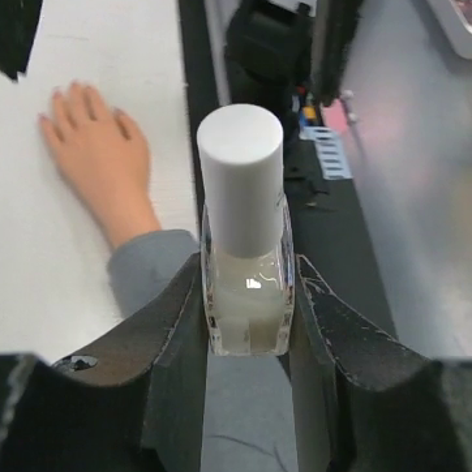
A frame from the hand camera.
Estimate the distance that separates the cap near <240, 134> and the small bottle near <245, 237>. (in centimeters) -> 2.4 cm
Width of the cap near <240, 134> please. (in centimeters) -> 1.5 cm
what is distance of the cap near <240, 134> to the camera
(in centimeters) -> 9.3 cm
